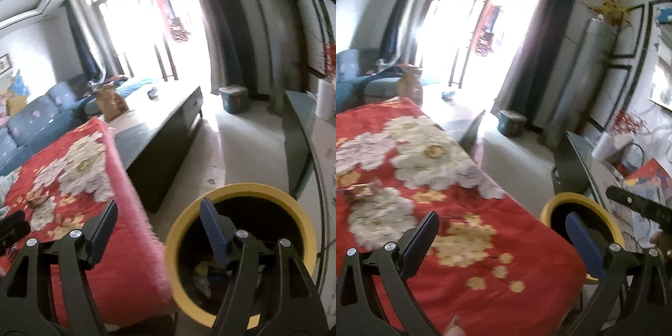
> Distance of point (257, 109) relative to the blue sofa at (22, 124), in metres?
3.32
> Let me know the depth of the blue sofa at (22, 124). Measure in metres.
1.68
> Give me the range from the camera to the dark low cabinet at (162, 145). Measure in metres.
0.81
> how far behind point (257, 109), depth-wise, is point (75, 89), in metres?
0.88
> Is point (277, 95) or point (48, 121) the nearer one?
point (277, 95)
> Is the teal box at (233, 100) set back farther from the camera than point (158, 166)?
Yes
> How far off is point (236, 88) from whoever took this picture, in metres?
1.44
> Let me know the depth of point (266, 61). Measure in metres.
1.20
